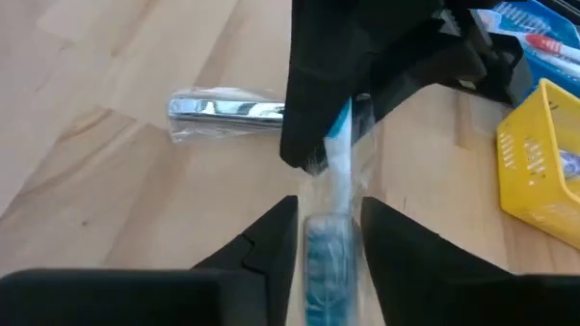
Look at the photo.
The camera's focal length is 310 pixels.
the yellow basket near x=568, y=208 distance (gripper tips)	19.7 centimeters
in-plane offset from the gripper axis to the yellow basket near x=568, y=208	right 16.8 centimeters, then down 5.2 centimeters
